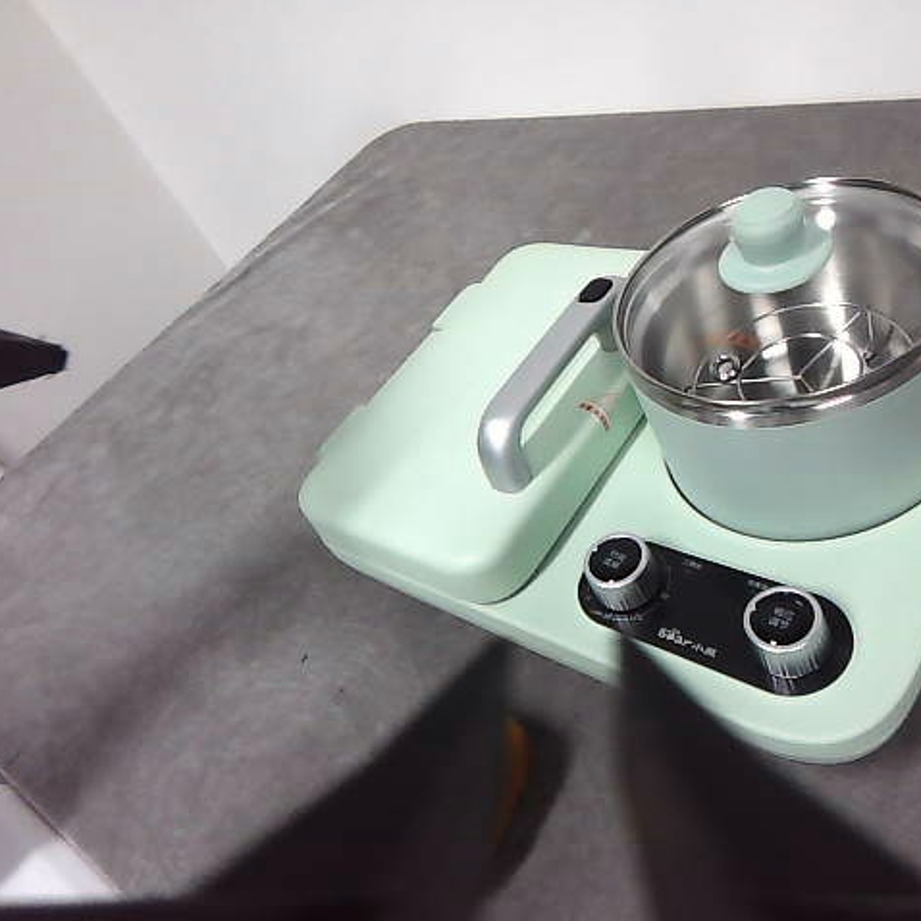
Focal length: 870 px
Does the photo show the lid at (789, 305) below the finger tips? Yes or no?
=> No.
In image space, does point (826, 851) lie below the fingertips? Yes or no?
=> Yes.
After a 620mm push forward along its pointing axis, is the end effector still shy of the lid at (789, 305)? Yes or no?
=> No.
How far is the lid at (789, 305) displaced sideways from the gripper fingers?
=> Right by 101mm.
